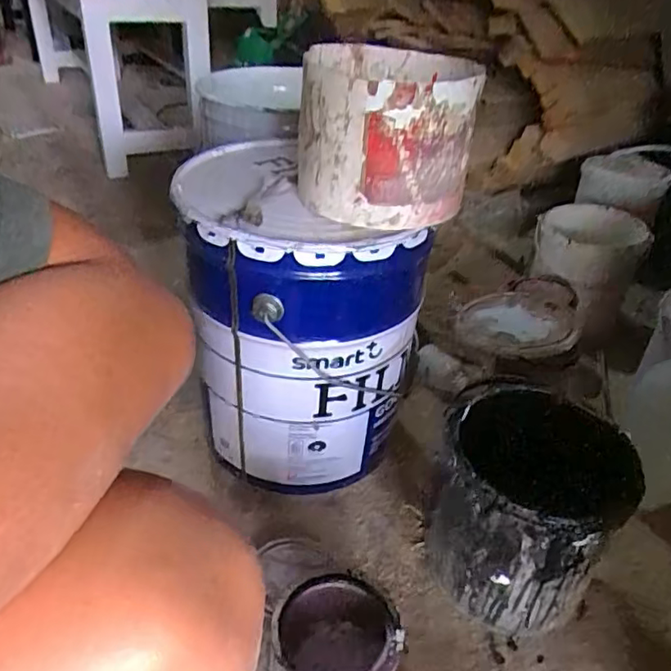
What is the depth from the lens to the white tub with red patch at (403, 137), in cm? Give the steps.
Edge pixels: (298, 136), (472, 136)
Real span parallel to the image plane ~ 17.3 cm
Span in pixels = 472 - 298 = 174 px
Focal length ~ 590 px
Depth = focal length * real span / span in pixels = 590 * 17.3 / 174 = 58.7 cm
